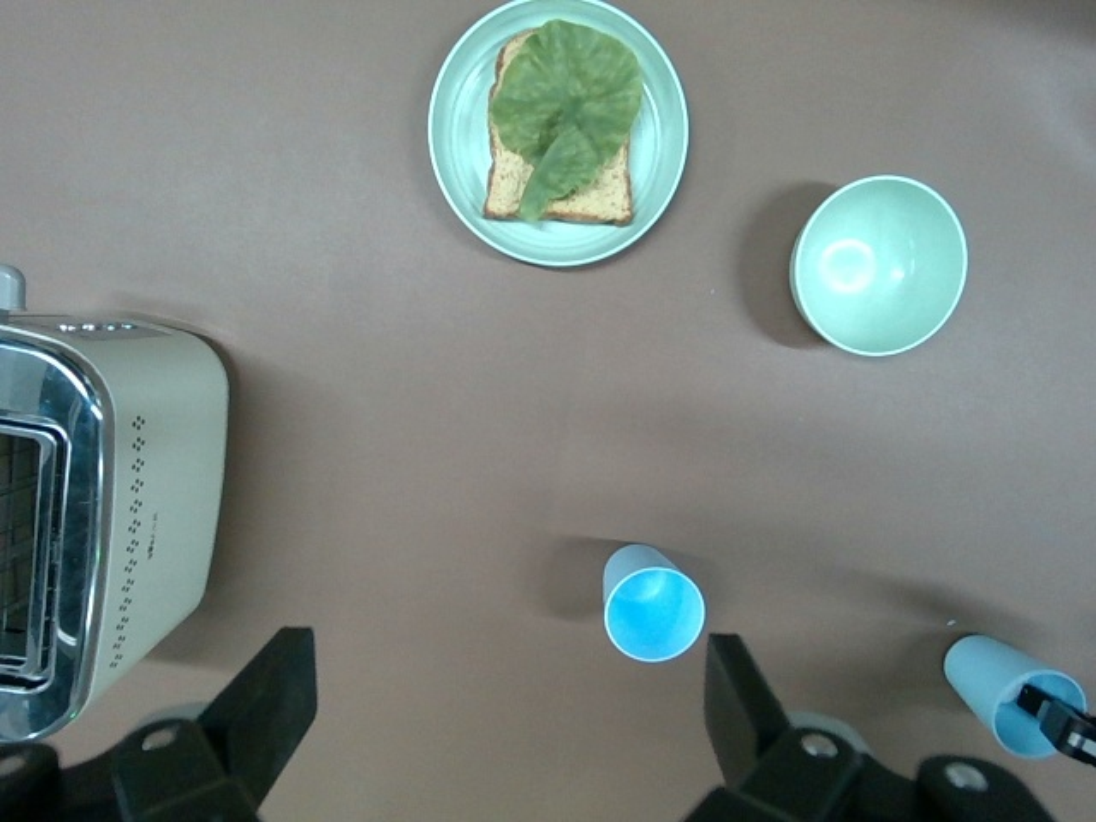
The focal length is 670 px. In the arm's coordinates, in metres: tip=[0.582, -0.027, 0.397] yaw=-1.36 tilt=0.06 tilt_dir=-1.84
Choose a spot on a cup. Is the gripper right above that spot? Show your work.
Cup: at (653, 603)
Where the gripper would land: (518, 438)
Offset right in the image ≈ 0.112 m
Offset up in the image ≈ -0.144 m
Image right, in the arm's axes = (cos(yaw), sin(yaw)) = (cos(-1.36), sin(-1.36)) = (0.209, -0.978)
Image up, in the arm's axes = (-sin(yaw), cos(yaw)) = (0.978, 0.209)
Move = offset right * image right + offset up * image up = 0.112 * (0.209, -0.978) + (-0.144) * (0.978, 0.209) = (-0.117, -0.140) m
Target = tip + move = (0.582, -0.027) + (-0.117, -0.140) = (0.465, -0.167) m
Length of the move = sqrt((-0.117)^2 + (-0.140)^2) = 0.182 m
Lined up (within 0.02 m)? 0.182 >= 0.02, so no
